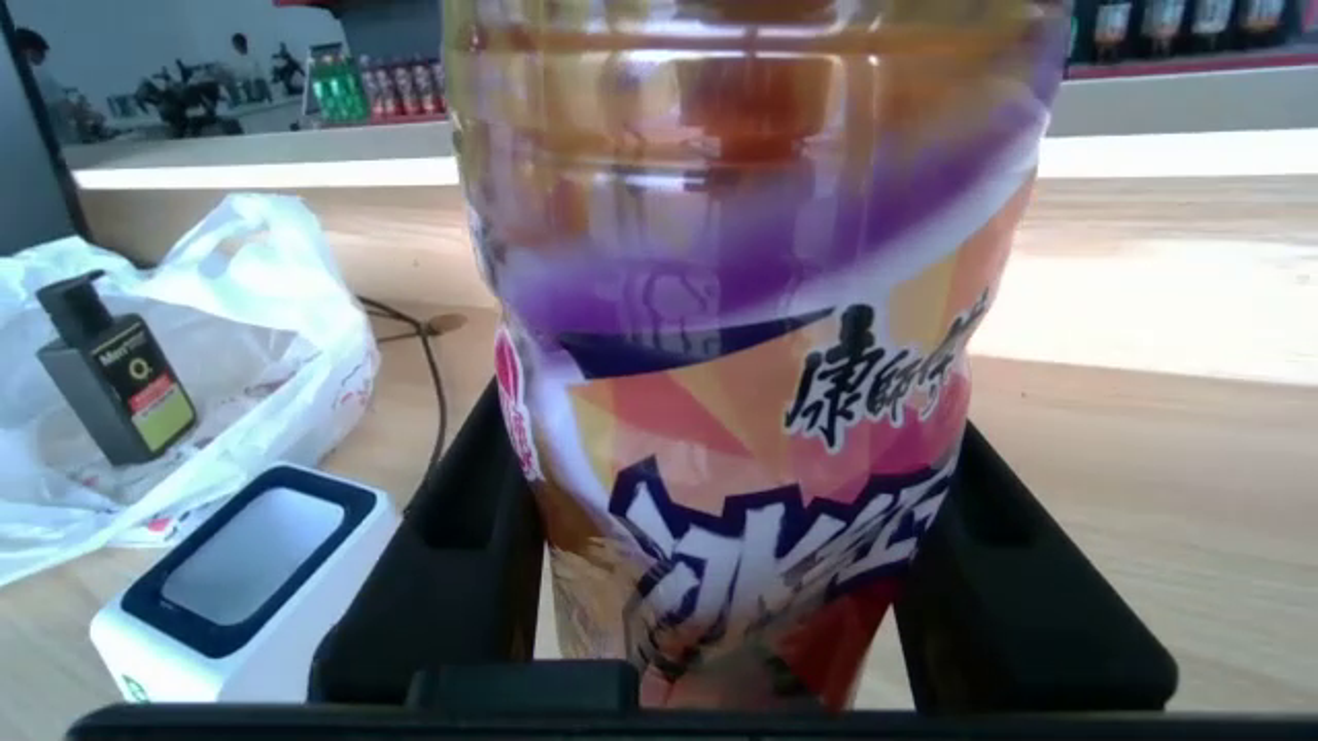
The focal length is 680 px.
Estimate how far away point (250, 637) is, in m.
0.280
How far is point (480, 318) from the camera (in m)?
0.660
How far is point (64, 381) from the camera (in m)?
0.478
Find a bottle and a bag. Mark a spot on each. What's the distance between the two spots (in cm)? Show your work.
Bottle: pixel (108, 367), depth ≈ 49.4 cm
Bag: pixel (244, 301), depth ≈ 46.1 cm
Offset across the image ≈ 12.9 cm
Depth offset = 49.4 - 46.1 = 3.3 cm
Distance = √(offset across the image² + depth offset²) = √(12.9² + 3.3²) = 13.3 cm
